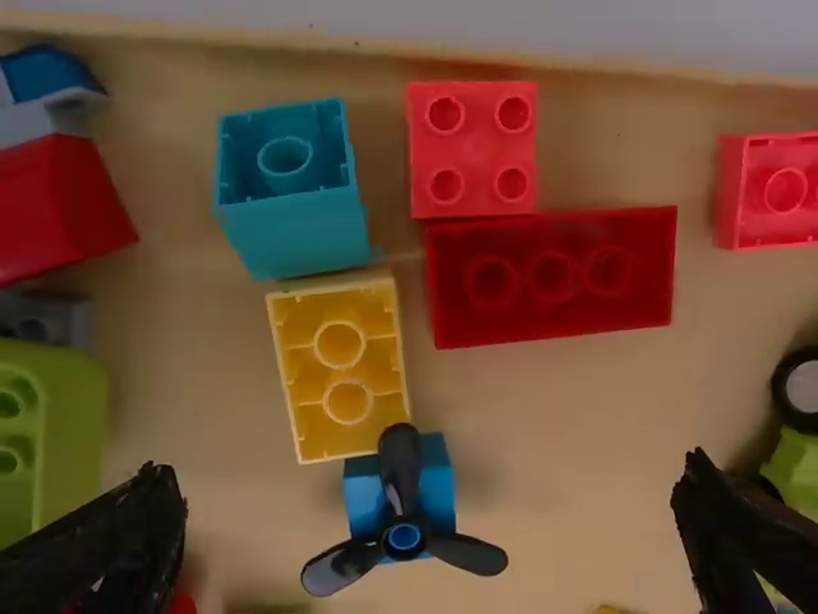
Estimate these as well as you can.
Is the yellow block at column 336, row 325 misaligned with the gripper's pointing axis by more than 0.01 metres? yes
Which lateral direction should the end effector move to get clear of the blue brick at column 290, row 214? right
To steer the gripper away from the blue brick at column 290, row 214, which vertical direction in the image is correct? down
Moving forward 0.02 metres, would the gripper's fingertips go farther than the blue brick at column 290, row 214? no
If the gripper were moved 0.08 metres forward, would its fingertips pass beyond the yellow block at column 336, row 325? yes
